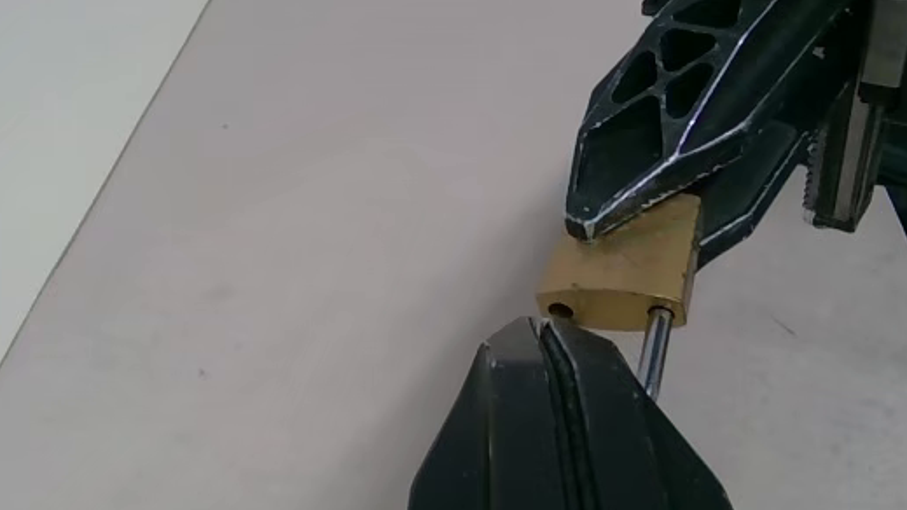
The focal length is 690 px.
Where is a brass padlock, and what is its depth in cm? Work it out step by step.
Pixel: (628, 278)
Endpoints: (549, 262), (694, 262)
Apparent span = 694 - 549 = 145 px
True span ≈ 2.3 cm
Distance from the camera = focal length * true span / apparent span = 690 * 2.3 / 145 = 10.9 cm
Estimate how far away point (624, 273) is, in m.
0.11
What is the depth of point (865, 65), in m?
0.13
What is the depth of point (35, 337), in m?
0.26
